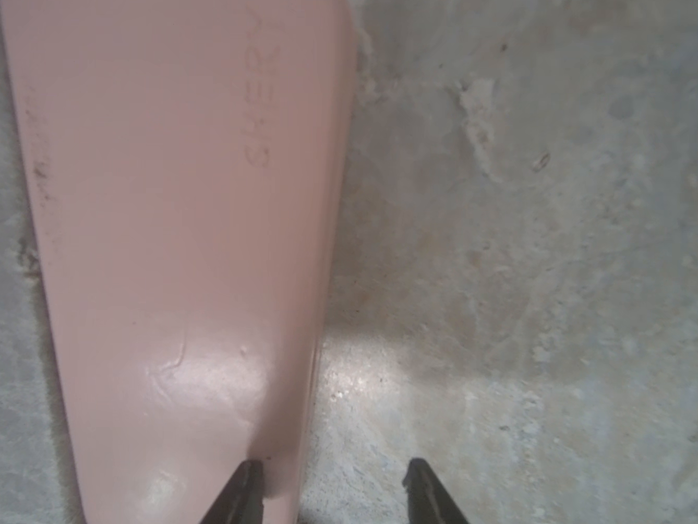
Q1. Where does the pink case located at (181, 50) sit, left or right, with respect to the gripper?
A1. left

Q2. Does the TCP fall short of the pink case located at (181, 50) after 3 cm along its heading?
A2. no

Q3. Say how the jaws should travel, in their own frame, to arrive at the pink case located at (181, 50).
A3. left 3.0 cm, then up 9.3 cm, then forward 1.7 cm

